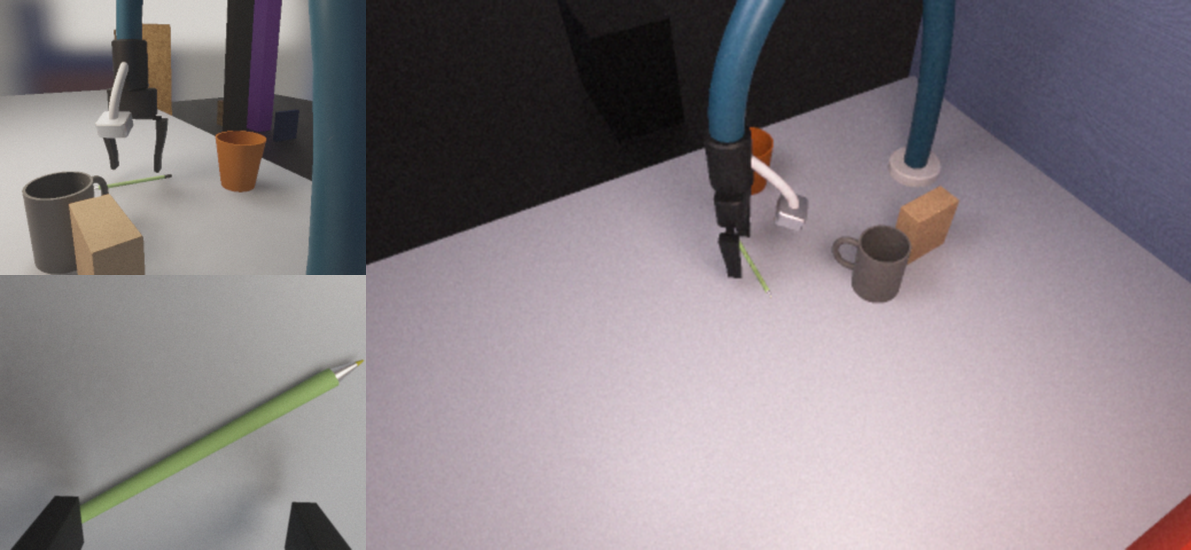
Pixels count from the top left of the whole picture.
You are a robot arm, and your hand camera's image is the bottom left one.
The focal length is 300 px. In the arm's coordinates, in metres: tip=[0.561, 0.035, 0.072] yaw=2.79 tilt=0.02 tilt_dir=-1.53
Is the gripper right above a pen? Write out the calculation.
Pen: at (219, 439)
Where the gripper would land: (185, 489)
Error right in the image ≈ 0.012 m
Error up in the image ≈ 0.027 m
Image right, in the arm's axes = (cos(yaw), sin(yaw)) = (cos(2.79), sin(2.79)) = (-0.939, 0.344)
Image up, in the arm's axes = (-sin(yaw), cos(yaw)) = (-0.344, -0.939)
Move = error right × image right + error up × image up = 0.012 × (-0.939, 0.344) + 0.027 × (-0.344, -0.939) = (-0.021, -0.021) m
Target = tip + move = (0.561, 0.035) + (-0.021, -0.021) = (0.540, 0.014) m
Length of the move = √((-0.021)² + (-0.021)²) = 0.030 m
Lined up (within 0.02 m)? 0.030 ≥ 0.02, so no
